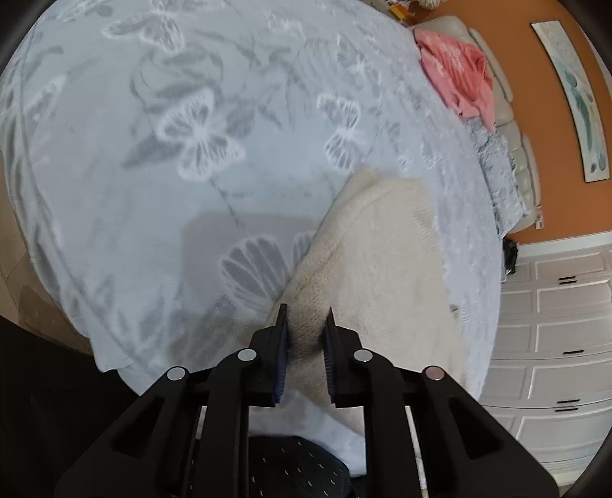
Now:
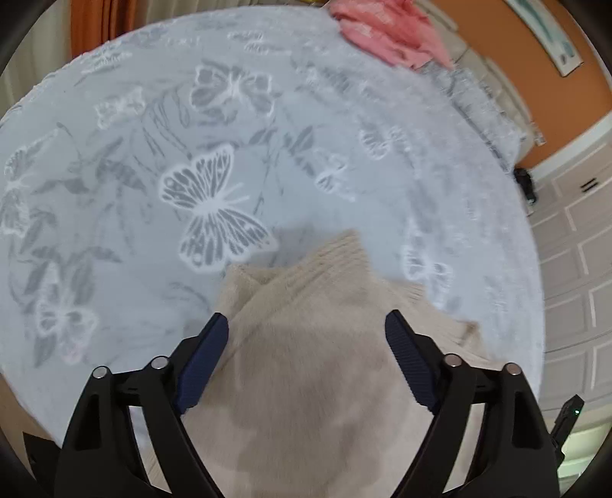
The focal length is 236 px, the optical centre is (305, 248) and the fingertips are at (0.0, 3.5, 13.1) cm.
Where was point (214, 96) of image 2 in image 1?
[349, 65]
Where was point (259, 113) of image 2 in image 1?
[374, 95]
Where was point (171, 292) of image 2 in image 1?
[315, 170]
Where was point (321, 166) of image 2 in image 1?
[401, 151]
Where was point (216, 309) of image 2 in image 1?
[342, 195]
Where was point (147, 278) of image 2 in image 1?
[300, 150]
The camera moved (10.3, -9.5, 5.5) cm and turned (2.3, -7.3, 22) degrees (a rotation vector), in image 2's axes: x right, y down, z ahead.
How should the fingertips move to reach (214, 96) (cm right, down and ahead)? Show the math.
In image 1: (349, 65)
Lens distortion: too large to triangulate
Depth by eye ≈ 22.1 cm
Right of the camera ≈ -10.8 cm
Down from the camera ≈ -17.9 cm
Offset = (right, down, depth) − fingertips = (-10.8, -17.9, 22.1) − (0.0, 3.5, 13.1) = (-10.8, -21.4, 9.0) cm
Between the fingers? no
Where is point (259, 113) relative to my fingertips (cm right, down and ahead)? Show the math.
In image 1: (374, 95)
Lens distortion: too large to triangulate
Depth by eye ≈ 24.0 cm
Right of the camera ≈ -5.4 cm
Down from the camera ≈ -15.8 cm
Offset = (right, down, depth) − fingertips = (-5.4, -15.8, 24.0) − (0.0, 3.5, 13.1) = (-5.4, -19.3, 10.9) cm
Between the fingers? no
